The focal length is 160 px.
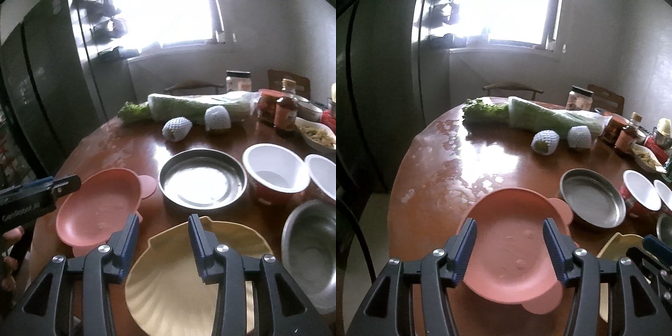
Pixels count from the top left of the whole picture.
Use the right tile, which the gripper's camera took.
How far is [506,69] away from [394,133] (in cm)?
97.1

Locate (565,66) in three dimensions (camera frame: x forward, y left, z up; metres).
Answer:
(1.107, -0.517, 0.897)

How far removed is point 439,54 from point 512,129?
2.898 feet

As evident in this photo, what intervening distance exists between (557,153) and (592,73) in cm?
132.2

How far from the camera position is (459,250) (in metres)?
0.080

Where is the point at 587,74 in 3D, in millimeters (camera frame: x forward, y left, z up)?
(1126, -745, 875)

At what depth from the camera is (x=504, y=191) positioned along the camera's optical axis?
22.4 centimetres

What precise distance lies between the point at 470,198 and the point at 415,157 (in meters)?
0.173

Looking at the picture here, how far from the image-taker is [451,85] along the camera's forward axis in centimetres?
117.0

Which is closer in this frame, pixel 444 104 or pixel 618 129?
pixel 618 129

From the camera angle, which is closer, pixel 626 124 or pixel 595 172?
pixel 595 172

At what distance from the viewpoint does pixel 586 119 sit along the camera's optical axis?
1.302 ft

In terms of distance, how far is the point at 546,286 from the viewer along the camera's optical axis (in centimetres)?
12.7

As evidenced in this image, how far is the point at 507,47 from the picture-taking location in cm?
101.7

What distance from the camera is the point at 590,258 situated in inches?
2.50

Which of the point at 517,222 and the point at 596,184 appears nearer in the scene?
the point at 517,222

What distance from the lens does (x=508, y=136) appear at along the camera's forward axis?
40.3 centimetres
